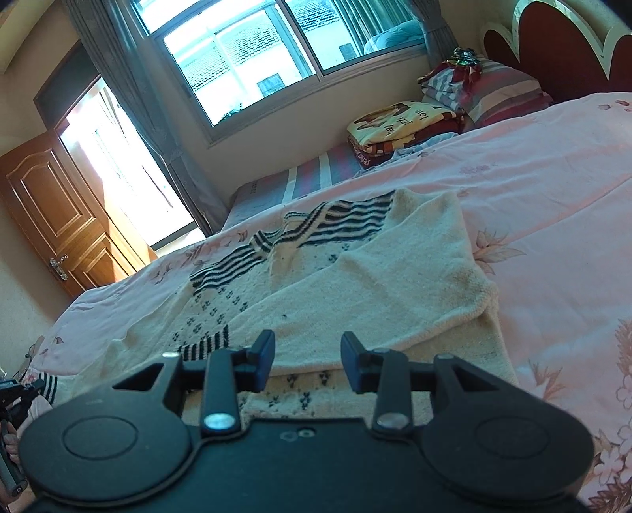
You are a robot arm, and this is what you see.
How far is pixel <491, 86> away from the pink floral bed at <553, 220>? Give it in mm.
Answer: Somewhere around 1178 millimeters.
How much larger is the depth of pixel <234, 186> than that of pixel <76, 375>? Give it in mm.
Answer: 1569 millimeters farther.
Tell me: pixel <491, 86> or the pink floral bed at <553, 220>, which is nearer the camera?
Answer: The pink floral bed at <553, 220> is closer.
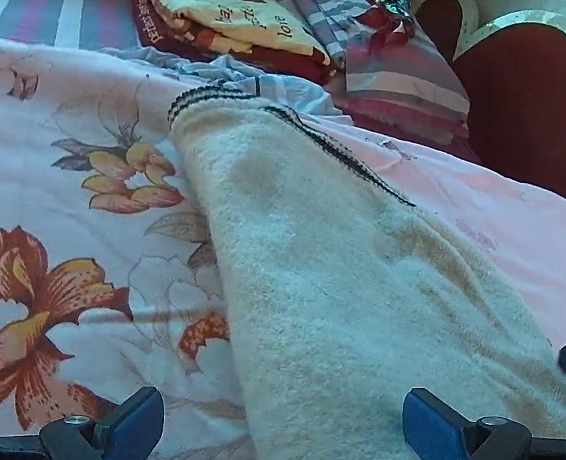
How far is the cream fleece garment at <349, 272> away from the red headboard at <530, 91>? Give it in mm.
Answer: Somewhere around 1612 millimeters.
Tell me: pixel <288, 48> or the cream fleece garment at <349, 272>, which is nearer the camera?
Answer: The cream fleece garment at <349, 272> is closer.
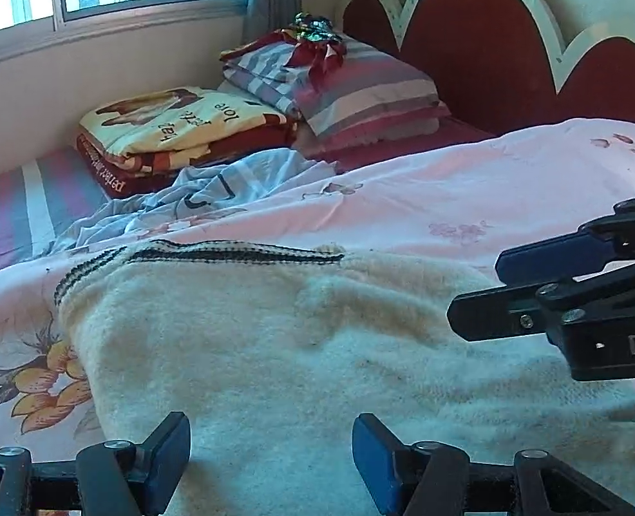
How far is pixel <334, 328> away from the pink floral bedspread at <497, 198>? Give it in mm.
Answer: Somewhere around 320 millimeters.
Tell me: pixel <156, 40> or the pink floral bedspread at <497, 198>, which is nearer the camera?
Answer: The pink floral bedspread at <497, 198> is closer.
